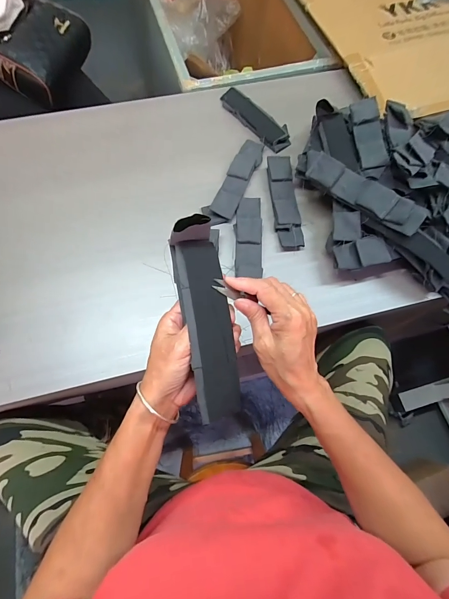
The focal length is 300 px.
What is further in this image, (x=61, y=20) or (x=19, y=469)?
(x=61, y=20)

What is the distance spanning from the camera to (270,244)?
0.559 meters

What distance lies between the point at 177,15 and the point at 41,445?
5.085 feet

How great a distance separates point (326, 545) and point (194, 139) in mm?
678

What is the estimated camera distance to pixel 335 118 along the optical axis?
554 millimetres

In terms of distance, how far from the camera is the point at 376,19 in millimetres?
733

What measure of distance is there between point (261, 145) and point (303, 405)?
1.736 ft

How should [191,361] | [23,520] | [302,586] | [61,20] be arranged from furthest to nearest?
1. [61,20]
2. [23,520]
3. [191,361]
4. [302,586]

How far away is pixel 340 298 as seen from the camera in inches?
20.61

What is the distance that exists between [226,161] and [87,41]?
54.5 centimetres

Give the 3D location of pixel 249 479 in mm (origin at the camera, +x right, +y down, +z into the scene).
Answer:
(33, 240, 405)

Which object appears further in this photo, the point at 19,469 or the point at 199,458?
the point at 199,458

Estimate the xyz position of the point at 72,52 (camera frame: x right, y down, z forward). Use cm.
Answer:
(-37.8, -61.5, 75.5)

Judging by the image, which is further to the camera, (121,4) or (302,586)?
(121,4)

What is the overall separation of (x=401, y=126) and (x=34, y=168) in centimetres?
75.2

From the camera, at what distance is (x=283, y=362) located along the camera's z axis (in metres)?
0.291

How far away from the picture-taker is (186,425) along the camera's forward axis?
43.86 inches

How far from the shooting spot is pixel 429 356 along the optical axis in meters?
1.239

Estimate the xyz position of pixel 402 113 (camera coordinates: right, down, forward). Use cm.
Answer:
(30.8, -32.1, 52.3)

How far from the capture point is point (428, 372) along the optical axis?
126.5 cm

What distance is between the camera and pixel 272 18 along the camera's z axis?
103.6cm

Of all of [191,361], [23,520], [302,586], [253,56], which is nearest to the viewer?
[302,586]

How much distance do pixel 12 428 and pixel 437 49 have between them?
1.142 m
